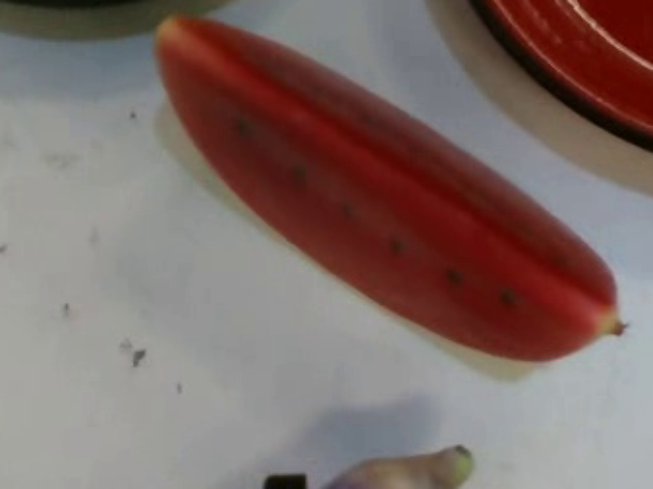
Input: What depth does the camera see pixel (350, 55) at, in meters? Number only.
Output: 0.402
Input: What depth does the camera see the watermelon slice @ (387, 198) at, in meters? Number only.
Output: 0.322
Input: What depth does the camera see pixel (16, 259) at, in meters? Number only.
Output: 0.406
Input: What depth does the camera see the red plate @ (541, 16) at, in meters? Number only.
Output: 0.378
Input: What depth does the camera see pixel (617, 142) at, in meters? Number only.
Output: 0.387
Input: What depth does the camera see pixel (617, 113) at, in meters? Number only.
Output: 0.353
